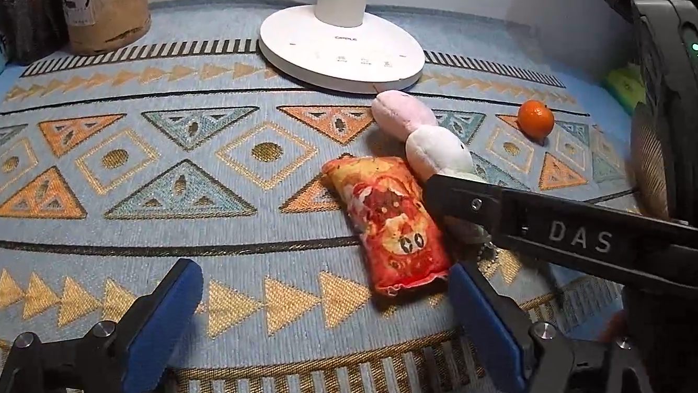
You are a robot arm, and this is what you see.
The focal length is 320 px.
- In a camera frame with z pointing forward, is the z-offset from the red plush pouch to the white desk lamp positive or negative?
- Positive.
- If an editor dragged the two together until they overlapped, respecting occlusion by depth, which of the white desk lamp or the red plush pouch would get covered?
- The white desk lamp.
- If the screen darkens row by row starting at the top, which of the white desk lamp or the red plush pouch goes dark first?
- The white desk lamp.
- A curtain is raised over the photo from its bottom edge. Which of the red plush pouch or the white desk lamp gets covered first?
- The red plush pouch.
